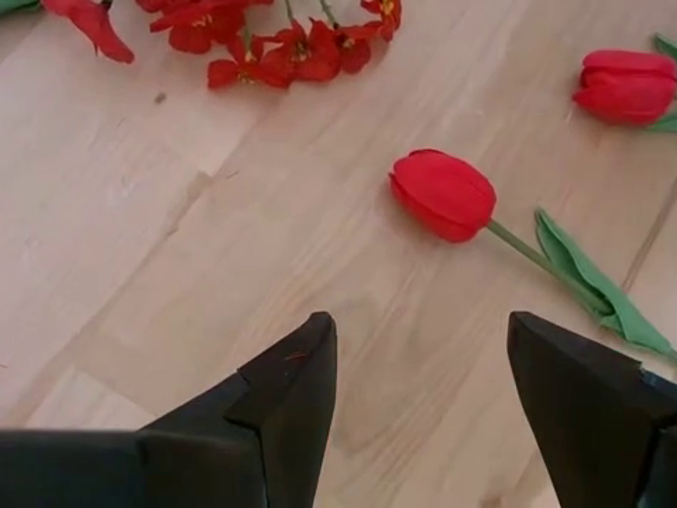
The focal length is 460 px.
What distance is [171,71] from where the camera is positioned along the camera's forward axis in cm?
20.6

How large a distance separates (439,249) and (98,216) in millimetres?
147

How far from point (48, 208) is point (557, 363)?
0.20 metres

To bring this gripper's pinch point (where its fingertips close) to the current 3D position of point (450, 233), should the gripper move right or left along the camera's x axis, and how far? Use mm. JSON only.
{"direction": "right", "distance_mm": 29}

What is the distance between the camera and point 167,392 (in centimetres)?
19.2

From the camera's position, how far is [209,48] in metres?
0.20

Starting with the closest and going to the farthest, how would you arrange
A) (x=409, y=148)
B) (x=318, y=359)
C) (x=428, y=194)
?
1. (x=318, y=359)
2. (x=428, y=194)
3. (x=409, y=148)

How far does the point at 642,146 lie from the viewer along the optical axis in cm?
22.8

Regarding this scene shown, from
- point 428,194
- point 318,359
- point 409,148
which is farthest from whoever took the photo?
point 409,148

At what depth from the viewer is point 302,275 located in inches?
7.97

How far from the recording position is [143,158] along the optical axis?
0.20 m

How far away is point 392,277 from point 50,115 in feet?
0.52

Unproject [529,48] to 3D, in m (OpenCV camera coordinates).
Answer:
(0.098, -0.105, 0.226)

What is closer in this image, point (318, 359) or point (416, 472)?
point (318, 359)

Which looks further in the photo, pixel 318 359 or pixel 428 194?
pixel 428 194

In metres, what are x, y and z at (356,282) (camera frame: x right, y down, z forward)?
(0.008, 0.013, 0.204)

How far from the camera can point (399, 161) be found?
0.638ft

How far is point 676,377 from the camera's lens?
0.22 m

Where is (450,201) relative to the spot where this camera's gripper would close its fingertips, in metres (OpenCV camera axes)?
(0.027, -0.042, 0.081)

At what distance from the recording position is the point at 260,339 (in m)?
0.20

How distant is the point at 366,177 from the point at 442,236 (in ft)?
0.15

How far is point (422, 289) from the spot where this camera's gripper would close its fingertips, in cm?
10.1

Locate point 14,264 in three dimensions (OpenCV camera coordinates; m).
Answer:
(-0.127, 0.004, 0.191)

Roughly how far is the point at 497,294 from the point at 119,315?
0.17 m

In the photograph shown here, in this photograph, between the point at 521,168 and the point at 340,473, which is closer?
the point at 340,473

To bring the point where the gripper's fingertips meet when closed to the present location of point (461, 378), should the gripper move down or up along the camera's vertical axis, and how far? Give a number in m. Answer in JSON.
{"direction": "down", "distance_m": 0.037}

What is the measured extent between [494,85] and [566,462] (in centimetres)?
19.3
